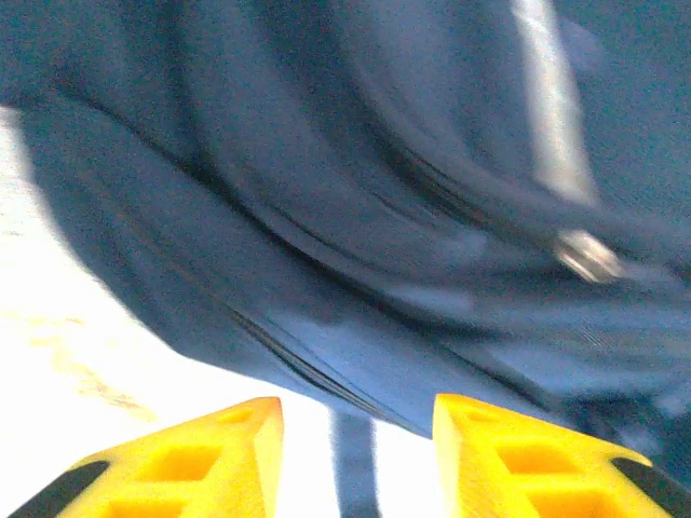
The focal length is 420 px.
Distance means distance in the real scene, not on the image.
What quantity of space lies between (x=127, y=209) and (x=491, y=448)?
15.8 centimetres

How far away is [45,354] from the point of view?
0.160 m

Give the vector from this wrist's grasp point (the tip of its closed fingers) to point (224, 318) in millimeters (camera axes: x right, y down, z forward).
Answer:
(-52, -9, 84)

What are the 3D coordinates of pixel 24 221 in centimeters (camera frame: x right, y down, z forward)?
(-12.3, -1.4, 16.2)

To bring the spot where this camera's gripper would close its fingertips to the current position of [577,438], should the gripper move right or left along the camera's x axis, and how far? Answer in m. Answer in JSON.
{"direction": "right", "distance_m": 0.036}

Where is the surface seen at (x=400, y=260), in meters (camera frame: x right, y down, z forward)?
(0.024, 0.001, 0.181)

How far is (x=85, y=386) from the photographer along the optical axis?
0.164 m

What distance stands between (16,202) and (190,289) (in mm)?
73

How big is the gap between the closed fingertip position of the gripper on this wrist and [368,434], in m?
0.129

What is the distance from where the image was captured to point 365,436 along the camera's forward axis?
21.0 cm

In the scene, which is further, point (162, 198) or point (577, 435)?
point (162, 198)

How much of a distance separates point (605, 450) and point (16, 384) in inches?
7.30

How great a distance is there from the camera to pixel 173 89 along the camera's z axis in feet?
0.559

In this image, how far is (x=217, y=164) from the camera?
0.173 m

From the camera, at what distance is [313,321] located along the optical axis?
0.577 feet

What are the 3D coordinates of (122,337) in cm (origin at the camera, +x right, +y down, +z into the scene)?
(-9.0, 3.2, 17.2)

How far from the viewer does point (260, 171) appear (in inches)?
6.91

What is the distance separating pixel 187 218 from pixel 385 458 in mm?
151

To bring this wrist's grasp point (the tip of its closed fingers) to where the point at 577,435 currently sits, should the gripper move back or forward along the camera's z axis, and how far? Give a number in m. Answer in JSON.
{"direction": "back", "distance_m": 0.023}

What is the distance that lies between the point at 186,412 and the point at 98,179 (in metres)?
0.102

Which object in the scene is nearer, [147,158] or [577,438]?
[577,438]

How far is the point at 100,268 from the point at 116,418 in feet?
0.198

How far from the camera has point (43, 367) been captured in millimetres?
159

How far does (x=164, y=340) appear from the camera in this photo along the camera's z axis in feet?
0.581
